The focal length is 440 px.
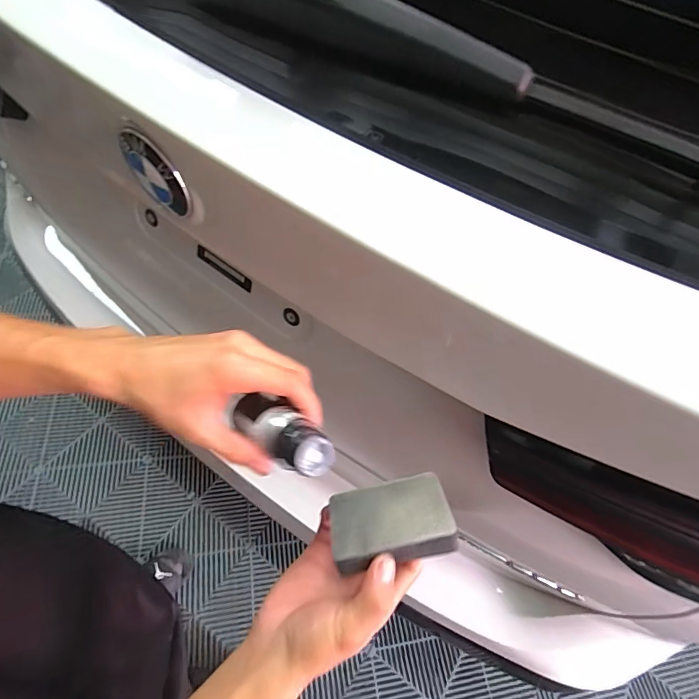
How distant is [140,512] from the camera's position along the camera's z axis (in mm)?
1172

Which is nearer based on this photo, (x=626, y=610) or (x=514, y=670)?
(x=626, y=610)

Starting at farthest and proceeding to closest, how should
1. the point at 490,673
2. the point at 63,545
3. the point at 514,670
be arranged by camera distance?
the point at 490,673, the point at 514,670, the point at 63,545

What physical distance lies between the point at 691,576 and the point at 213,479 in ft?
3.65

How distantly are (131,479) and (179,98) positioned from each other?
3.376 feet

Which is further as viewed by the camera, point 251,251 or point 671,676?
point 671,676

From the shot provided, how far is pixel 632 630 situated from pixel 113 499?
1.17 m

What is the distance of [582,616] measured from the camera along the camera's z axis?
589 mm

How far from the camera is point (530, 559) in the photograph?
52.1 centimetres

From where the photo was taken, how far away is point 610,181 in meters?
0.28

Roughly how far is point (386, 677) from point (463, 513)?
0.81 meters

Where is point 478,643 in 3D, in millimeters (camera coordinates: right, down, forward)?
(197, 448, 671)

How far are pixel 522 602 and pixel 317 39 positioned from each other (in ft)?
2.31

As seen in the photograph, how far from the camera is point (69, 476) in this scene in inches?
46.78

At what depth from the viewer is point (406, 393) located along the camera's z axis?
50.2 cm

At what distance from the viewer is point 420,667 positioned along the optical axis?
1068mm

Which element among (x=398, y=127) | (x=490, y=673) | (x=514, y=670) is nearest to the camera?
(x=398, y=127)

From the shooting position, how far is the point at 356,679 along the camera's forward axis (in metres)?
1.04

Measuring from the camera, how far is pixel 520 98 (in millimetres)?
251

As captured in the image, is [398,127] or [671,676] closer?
[398,127]

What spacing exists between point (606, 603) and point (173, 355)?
56.3 cm

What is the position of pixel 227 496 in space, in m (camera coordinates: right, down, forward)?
(-0.339, 0.408, 1.229)

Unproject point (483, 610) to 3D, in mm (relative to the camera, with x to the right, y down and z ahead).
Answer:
(195, 380, 641)
